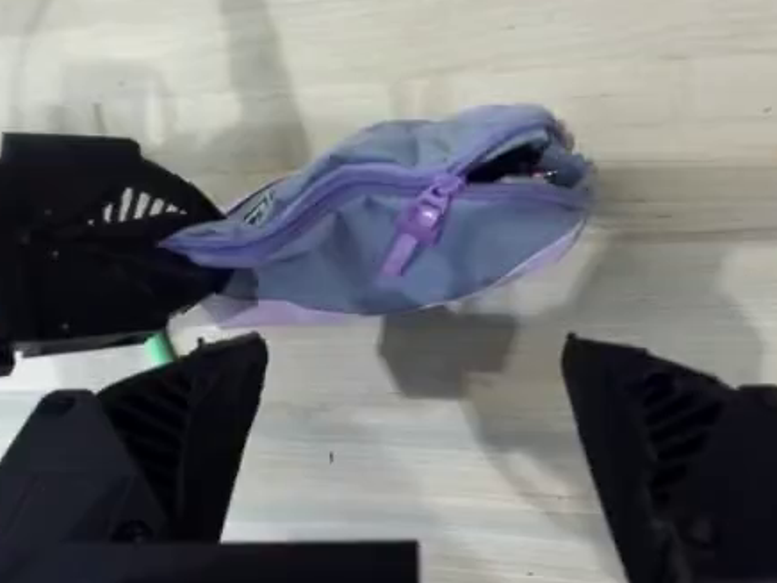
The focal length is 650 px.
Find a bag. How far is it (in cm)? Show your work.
Pixel: (442, 205)
Endpoints: (233, 269), (584, 160)
Apparent span = √((584 − 233)² + (269 − 160)²) = 368 px
Actual span ≈ 16.5 cm
Depth = focal length × actual span / apparent span = 650 × 16.5 / 368 = 29.1 cm
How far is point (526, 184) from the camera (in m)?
0.27
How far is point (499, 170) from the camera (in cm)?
28.1
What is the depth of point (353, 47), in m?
0.36
